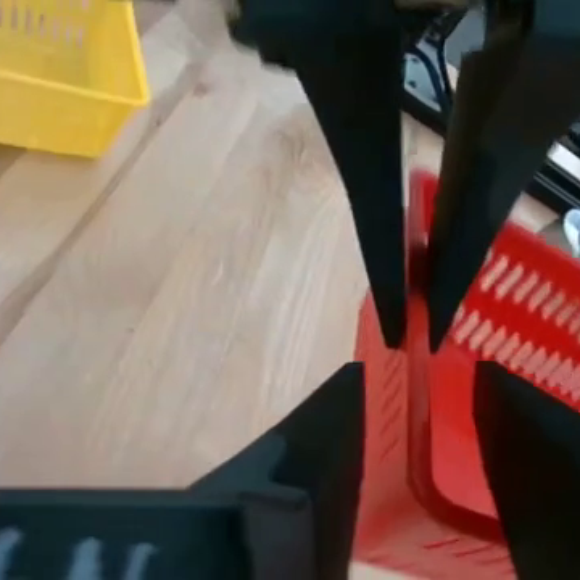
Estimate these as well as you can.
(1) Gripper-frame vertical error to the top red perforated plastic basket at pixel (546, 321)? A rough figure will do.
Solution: down 3 centimeters
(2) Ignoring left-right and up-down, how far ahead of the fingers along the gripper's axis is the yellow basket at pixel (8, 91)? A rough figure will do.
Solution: about 16 centimeters
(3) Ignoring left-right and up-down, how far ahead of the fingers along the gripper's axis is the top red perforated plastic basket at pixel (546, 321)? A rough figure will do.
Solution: about 10 centimeters
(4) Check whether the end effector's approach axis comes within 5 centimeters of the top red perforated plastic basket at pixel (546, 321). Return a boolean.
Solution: false
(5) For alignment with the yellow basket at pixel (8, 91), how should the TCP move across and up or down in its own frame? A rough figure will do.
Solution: left 18 centimeters / up 6 centimeters
